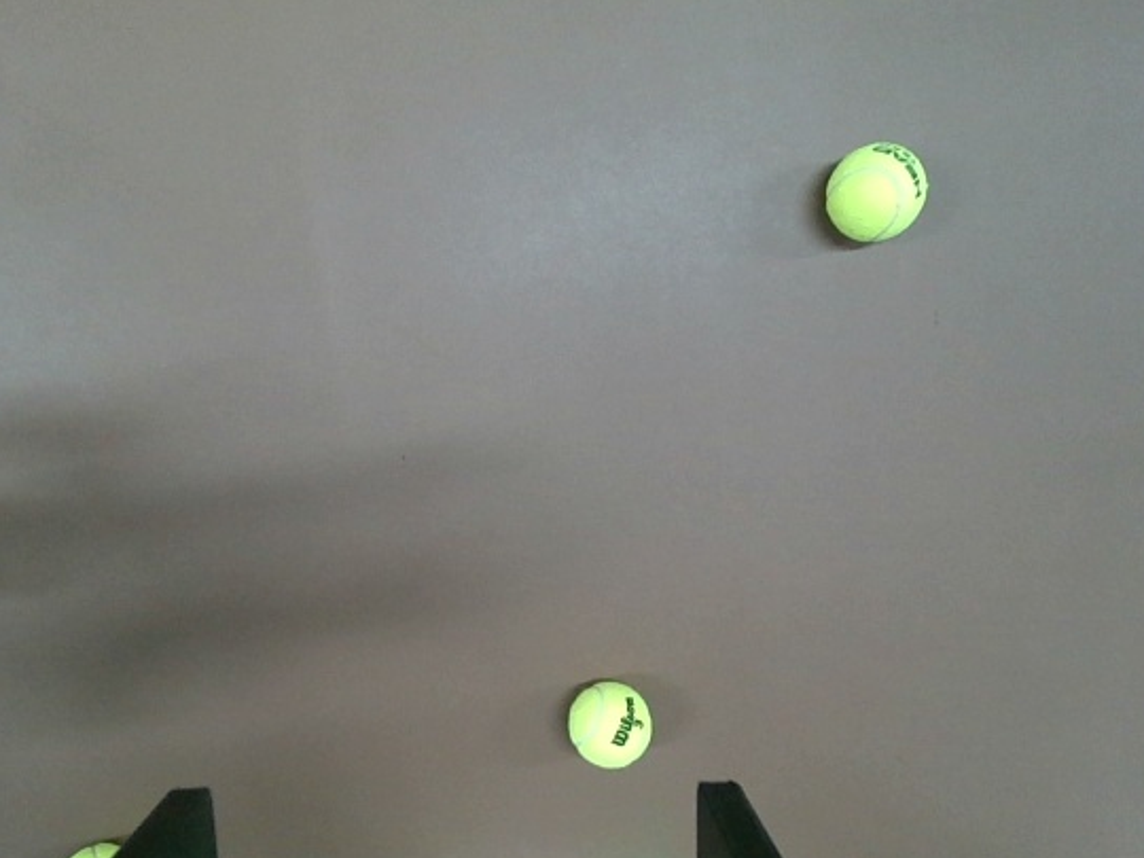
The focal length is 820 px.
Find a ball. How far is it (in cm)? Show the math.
Pixel: (876, 187)
Endpoints: (844, 159), (910, 225)
Size in pixels = √((910 - 844)² + (225 - 159)²) = 93 px
True size ≈ 6.5 cm
Depth = focal length × true size / size in pixels = 820 × 6.5 / 93 = 57.3 cm
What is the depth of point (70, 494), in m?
0.66
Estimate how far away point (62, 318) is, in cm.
62.9
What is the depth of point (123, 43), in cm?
58.5
